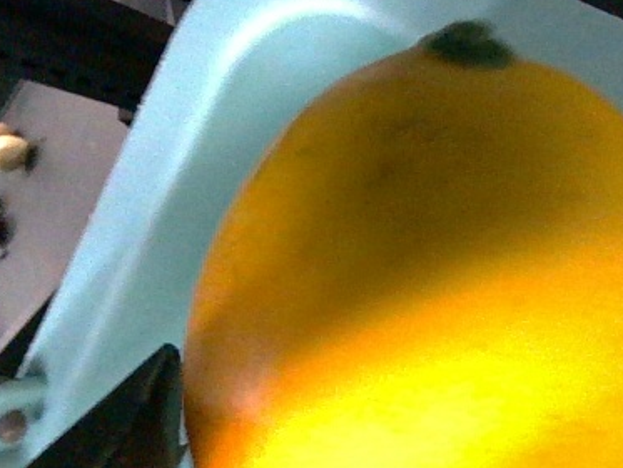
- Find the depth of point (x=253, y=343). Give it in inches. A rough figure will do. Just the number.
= 3
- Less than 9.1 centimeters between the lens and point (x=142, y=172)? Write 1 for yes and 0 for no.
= 0
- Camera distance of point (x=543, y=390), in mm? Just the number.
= 63
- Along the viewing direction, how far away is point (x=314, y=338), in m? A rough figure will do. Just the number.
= 0.07
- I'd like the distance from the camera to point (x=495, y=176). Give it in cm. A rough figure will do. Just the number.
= 7
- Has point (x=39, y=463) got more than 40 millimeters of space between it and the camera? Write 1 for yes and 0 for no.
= 1
